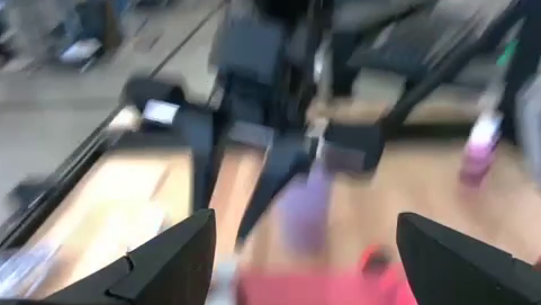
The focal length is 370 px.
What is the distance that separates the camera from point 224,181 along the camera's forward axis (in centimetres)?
58.3

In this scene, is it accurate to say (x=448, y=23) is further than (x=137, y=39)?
No

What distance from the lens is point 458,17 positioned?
988 mm

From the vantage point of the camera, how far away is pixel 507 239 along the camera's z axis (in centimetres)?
43.6

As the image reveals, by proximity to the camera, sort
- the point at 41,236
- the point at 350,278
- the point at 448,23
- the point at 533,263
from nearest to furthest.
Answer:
1. the point at 350,278
2. the point at 533,263
3. the point at 41,236
4. the point at 448,23

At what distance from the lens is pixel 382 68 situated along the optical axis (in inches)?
32.39

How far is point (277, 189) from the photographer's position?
0.817 ft

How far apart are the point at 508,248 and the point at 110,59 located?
14.722 ft

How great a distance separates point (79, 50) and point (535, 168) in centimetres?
434.8

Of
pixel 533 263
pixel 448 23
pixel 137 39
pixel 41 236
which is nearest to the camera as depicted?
pixel 533 263

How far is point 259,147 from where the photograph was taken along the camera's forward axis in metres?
0.274

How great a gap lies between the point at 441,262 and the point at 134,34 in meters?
5.439

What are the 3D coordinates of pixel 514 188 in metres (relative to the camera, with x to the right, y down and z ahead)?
(0.350, 0.052, 0.514)

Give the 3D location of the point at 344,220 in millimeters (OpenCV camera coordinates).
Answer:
(100, 91, 488)

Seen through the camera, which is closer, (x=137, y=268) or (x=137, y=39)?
(x=137, y=268)

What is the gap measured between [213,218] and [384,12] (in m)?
0.933

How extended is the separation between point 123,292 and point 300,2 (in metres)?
0.232

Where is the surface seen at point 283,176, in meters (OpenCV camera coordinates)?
(0.009, 0.016, 0.244)

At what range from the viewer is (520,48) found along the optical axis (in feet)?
1.747

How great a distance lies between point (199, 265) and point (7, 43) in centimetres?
478.7

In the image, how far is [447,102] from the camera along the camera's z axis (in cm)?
73.9

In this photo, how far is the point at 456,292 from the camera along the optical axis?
7.7cm

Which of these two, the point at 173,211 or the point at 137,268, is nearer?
the point at 137,268
